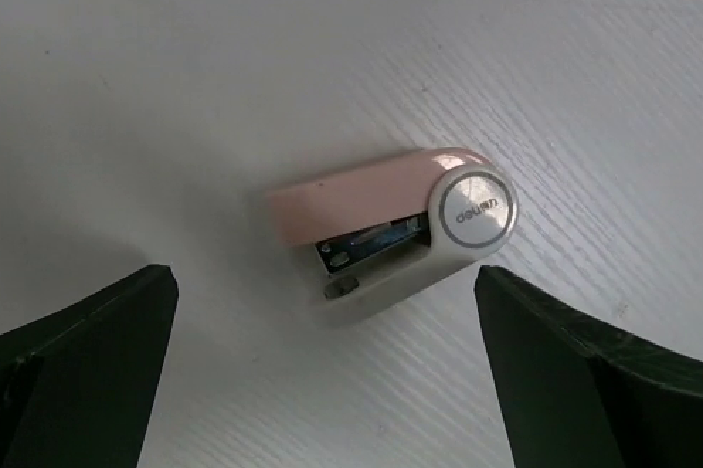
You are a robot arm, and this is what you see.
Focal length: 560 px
Relative to where the hand is now, is the stapler at column 377, row 230 left or right?
right
